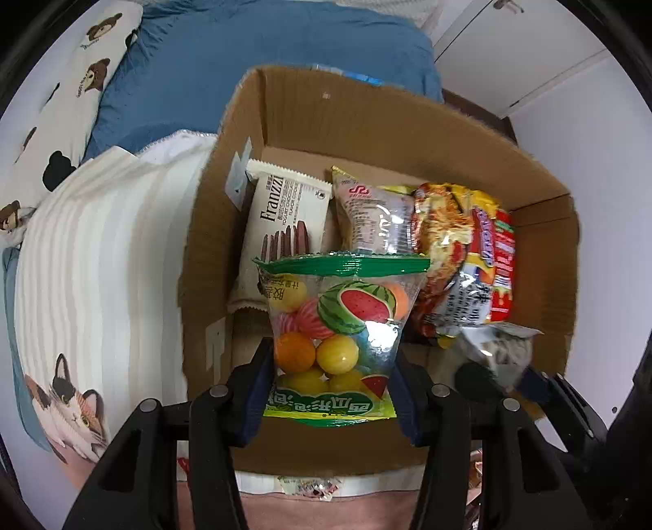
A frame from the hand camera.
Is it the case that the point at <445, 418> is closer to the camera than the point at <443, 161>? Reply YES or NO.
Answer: YES
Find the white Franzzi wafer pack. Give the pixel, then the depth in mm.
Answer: <285, 220>, 177 millimetres
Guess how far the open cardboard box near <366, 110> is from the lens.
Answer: 146 millimetres
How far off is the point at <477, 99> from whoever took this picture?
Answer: 1229 millimetres
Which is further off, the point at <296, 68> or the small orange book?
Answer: not found
